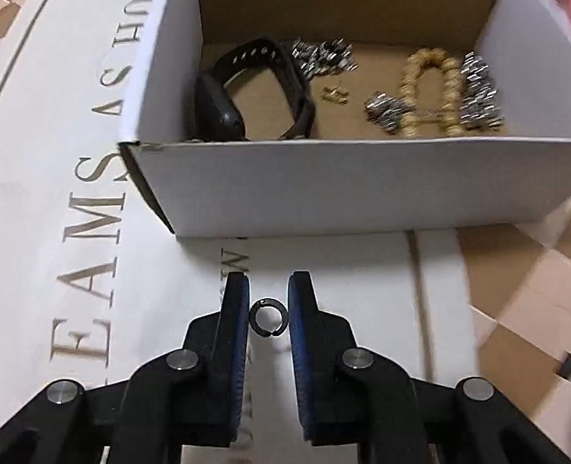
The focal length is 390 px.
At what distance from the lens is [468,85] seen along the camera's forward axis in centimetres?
19.0

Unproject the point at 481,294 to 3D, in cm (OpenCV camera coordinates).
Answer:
(8.5, 2.9, 15.6)

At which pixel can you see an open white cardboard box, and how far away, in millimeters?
(365, 182), 116 millimeters

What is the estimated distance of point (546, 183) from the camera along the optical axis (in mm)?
129

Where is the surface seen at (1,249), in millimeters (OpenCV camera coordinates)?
(-132, 13, 149)

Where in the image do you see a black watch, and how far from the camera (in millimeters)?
[257, 95], 185 millimeters

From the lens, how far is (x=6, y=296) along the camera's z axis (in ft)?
0.465

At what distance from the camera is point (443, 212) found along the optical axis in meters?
0.147

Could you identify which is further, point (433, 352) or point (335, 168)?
point (433, 352)

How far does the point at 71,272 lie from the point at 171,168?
0.276ft

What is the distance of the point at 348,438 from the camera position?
0.222 ft

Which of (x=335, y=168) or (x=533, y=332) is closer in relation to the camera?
(x=335, y=168)

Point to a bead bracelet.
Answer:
[433,92]

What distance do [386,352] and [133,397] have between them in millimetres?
107

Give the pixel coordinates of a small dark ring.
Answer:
(269, 317)

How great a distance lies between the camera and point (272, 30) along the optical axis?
0.626 ft

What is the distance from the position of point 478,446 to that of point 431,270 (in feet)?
0.366

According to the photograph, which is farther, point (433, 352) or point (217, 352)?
point (433, 352)

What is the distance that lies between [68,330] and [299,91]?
0.143 meters

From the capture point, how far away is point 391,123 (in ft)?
0.588

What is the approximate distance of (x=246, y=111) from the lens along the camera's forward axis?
0.181 metres
